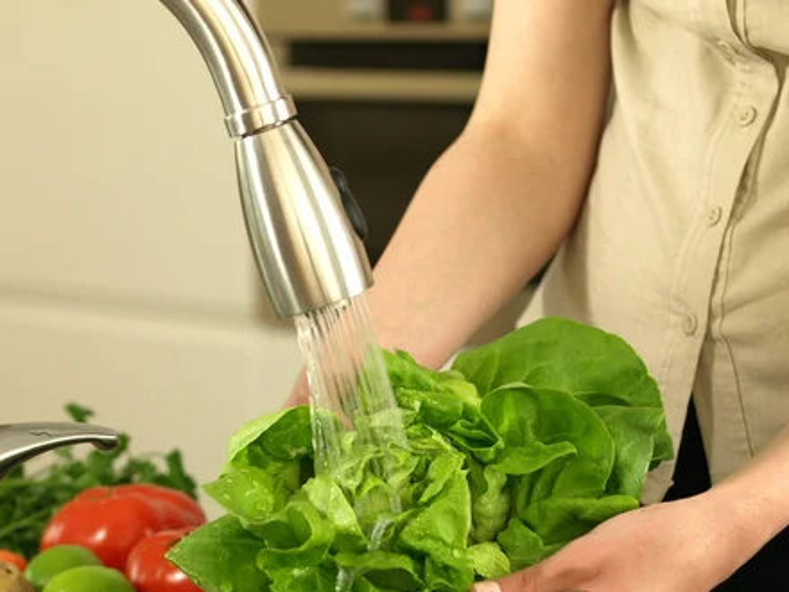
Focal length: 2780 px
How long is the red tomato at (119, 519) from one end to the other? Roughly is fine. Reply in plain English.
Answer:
About 0.1 meters.
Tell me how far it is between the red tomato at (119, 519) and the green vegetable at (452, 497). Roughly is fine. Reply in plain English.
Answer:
Looks like 0.4 meters.
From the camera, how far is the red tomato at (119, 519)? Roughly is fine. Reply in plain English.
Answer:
I'd say 1.8 meters.
